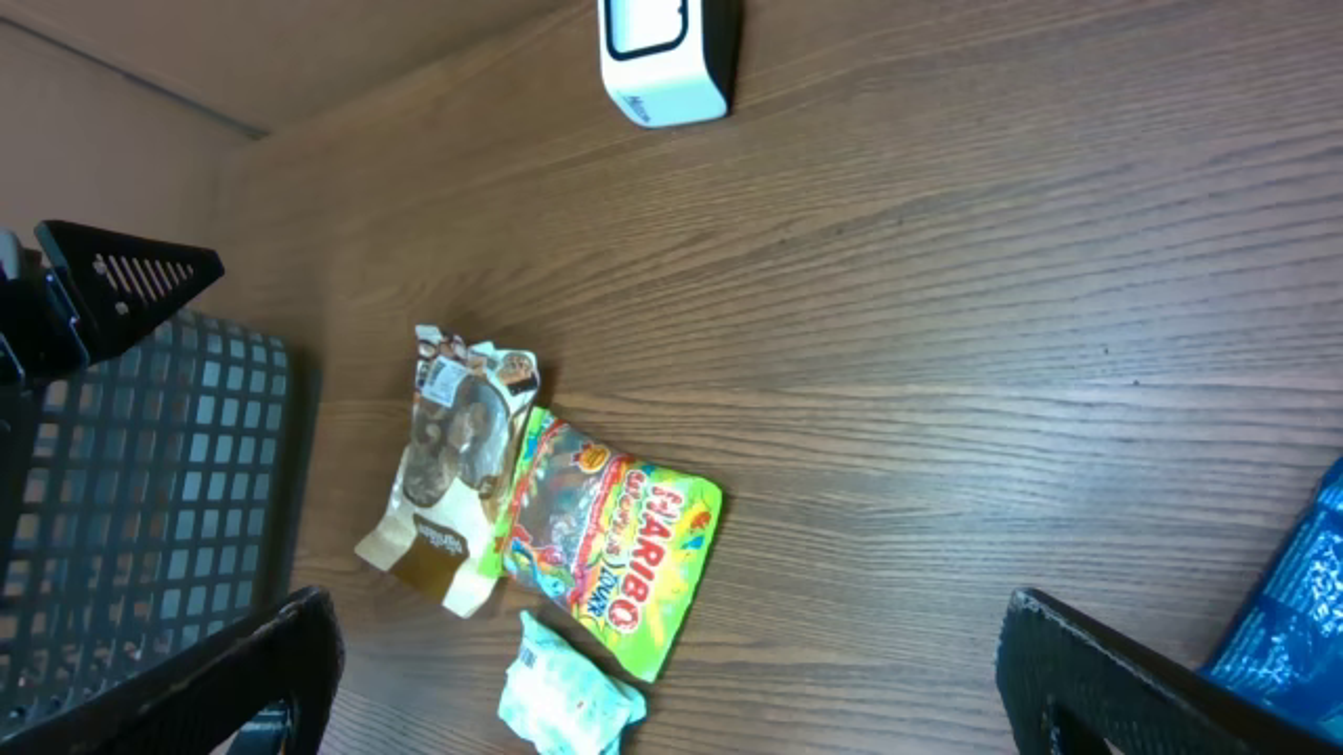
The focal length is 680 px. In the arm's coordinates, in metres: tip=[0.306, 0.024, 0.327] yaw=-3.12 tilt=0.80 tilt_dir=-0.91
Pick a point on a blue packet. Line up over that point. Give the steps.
Blue packet: at (1274, 661)
Spot straight below the gripper: (981, 535)
Offset right in the image ≈ 0.113 m
Offset up in the image ≈ -0.047 m
Image right, in the arm's axes = (cos(yaw), sin(yaw)) = (cos(-3.12), sin(-3.12)) = (-1.000, -0.022)
Image up, in the arm's axes = (-sin(yaw), cos(yaw)) = (0.022, -1.000)
Move = offset right × image right + offset up × image up = 0.113 × (-1.000, -0.022) + (-0.047) × (0.022, -1.000) = (-0.114, 0.045) m
Goal = tip + move = (0.306, 0.024) + (-0.114, 0.045) = (0.192, 0.069) m
Length of the move = √((-0.114)² + 0.045²) = 0.123 m
Lined up before the move (within 0.02 m)? 0.123 ≥ 0.02, so no
